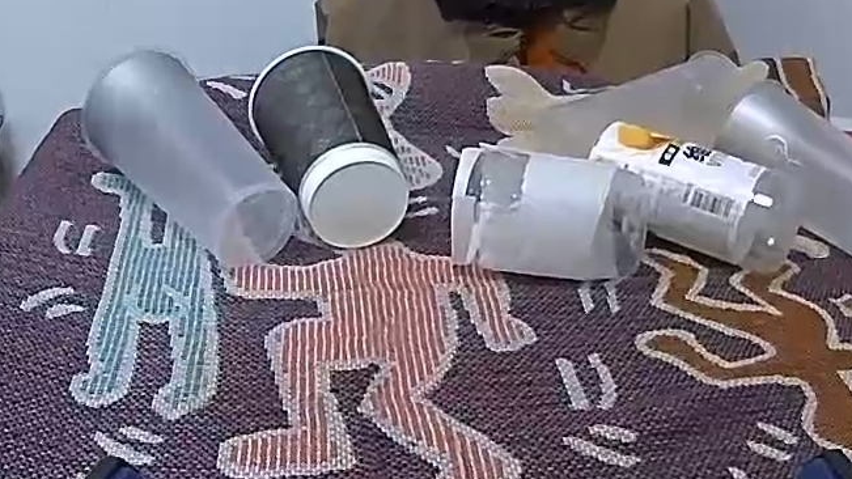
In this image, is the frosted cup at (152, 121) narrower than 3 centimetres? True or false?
false
